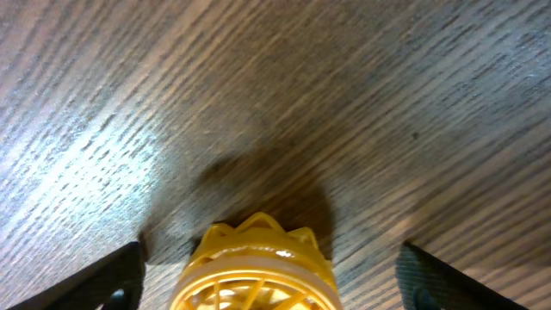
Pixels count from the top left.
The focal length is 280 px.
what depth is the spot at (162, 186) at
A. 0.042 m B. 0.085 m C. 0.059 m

B

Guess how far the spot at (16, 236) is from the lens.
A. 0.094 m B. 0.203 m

A

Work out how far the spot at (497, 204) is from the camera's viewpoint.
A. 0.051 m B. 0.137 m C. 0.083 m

C

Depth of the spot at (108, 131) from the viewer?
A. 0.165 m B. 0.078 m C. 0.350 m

B

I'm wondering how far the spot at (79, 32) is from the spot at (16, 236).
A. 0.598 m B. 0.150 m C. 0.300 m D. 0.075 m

D

